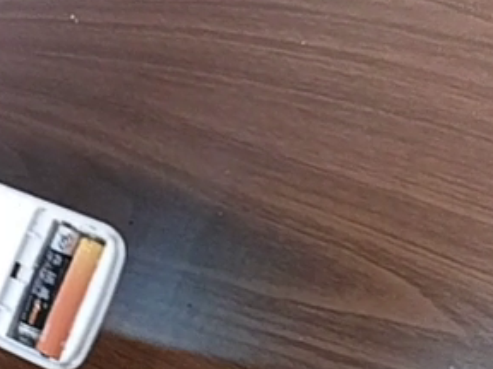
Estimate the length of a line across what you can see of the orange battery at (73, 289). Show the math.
Physical span ≈ 4.3 cm
Edge pixels: (46, 356), (93, 240)
Span in the image = √((93 − 46)² + (356 − 240)²) = 125 px
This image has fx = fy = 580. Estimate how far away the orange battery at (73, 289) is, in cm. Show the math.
Depth = focal length × physical span ÷ span in the image = 580 × 4.3 ÷ 125 = 20.0 cm
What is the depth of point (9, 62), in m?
0.420
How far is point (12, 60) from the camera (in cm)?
41.9
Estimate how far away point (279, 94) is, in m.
0.323
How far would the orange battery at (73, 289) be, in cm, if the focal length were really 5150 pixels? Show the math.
Depth = focal length × physical span ÷ span in the image = 5150 × 4.3 ÷ 125 = 177.2 cm
